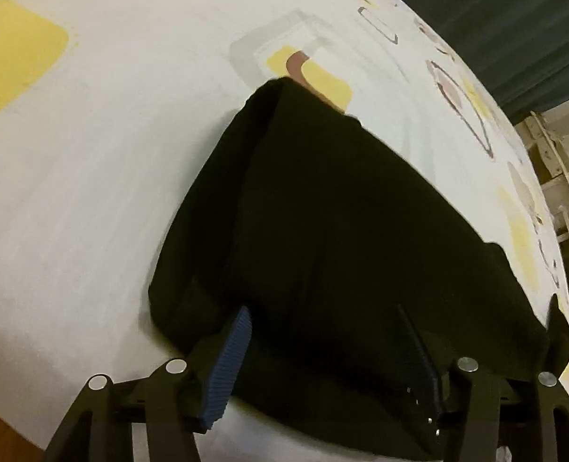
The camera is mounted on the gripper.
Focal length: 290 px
[request] Please report the distance between the lens and the point at [214, 29].
(A) 90.2cm
(B) 42.1cm
(C) 19.7cm
[reply] C
[request] Depth reading at the point at [512, 251]?
(A) 37.3cm
(B) 69.8cm
[reply] A
[request] Say the depth of the point at [350, 326].
(A) 40.3cm
(B) 12.1cm
(C) 73.5cm
(D) 22.1cm
[reply] B
[request] How far from the camera would you say the point at [124, 189] is?
(A) 12.0cm
(B) 6.1cm
[reply] A
